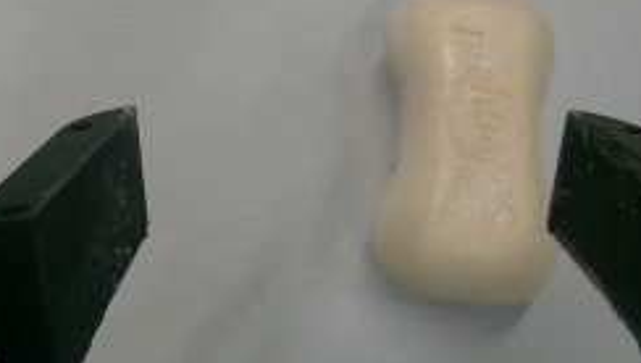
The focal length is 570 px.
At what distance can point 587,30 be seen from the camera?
0.653ft

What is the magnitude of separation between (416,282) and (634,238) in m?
0.075

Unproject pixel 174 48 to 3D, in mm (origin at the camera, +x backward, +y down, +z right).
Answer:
(-190, -45, -49)

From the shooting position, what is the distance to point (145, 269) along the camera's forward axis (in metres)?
0.173

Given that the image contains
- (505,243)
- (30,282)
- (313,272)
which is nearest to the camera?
(30,282)

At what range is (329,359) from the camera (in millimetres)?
170

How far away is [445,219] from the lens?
0.150 m

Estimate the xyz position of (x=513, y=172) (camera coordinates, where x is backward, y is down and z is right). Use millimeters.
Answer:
(-152, -3, 51)

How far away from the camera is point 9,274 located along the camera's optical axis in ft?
0.237

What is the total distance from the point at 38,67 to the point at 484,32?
0.468 feet

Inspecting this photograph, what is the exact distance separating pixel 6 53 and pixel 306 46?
100 millimetres

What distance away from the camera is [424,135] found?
0.520ft

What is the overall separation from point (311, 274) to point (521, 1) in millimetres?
104

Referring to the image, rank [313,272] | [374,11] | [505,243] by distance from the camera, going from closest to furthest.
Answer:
[505,243]
[313,272]
[374,11]

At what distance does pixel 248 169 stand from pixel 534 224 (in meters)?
0.086

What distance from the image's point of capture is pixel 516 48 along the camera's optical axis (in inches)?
6.33

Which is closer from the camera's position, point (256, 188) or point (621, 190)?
point (621, 190)

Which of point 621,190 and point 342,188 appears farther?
point 342,188

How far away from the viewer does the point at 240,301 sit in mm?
172

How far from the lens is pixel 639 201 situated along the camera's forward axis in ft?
0.272

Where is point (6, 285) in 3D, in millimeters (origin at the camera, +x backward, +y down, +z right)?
(-73, 13, -40)

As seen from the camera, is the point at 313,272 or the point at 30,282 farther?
the point at 313,272

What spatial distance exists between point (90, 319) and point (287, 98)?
116 millimetres
